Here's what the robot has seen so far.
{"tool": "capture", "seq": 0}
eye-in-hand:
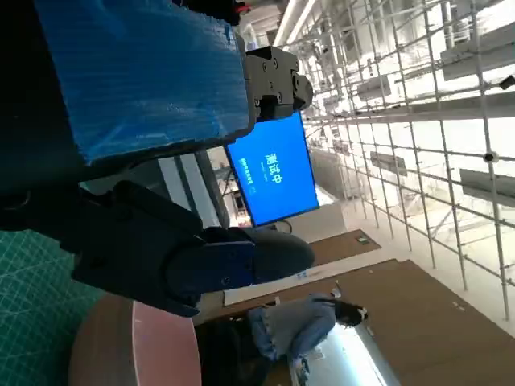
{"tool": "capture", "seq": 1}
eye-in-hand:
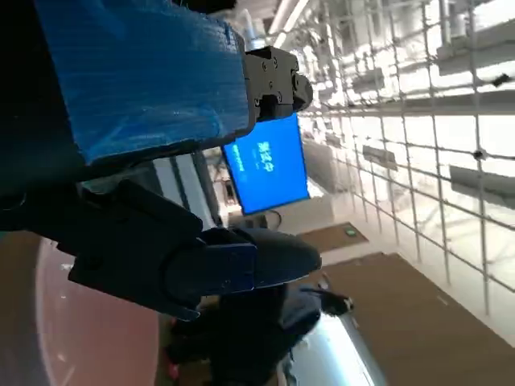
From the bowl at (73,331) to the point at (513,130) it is 3.05 m.
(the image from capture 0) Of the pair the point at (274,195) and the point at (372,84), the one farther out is the point at (372,84).
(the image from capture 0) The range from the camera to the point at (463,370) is 2.19 m.
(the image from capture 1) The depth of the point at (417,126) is 3.43 m.
